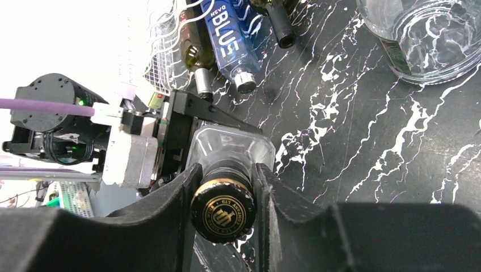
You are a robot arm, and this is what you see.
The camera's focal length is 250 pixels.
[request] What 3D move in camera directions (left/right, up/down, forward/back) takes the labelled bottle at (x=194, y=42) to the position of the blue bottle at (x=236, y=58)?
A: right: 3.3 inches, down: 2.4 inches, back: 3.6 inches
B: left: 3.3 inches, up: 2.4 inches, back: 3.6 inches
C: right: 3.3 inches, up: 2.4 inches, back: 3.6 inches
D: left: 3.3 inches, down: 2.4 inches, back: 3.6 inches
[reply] A
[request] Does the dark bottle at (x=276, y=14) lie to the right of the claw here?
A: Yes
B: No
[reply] A
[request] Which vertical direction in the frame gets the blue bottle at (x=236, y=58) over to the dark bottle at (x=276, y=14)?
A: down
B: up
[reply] B
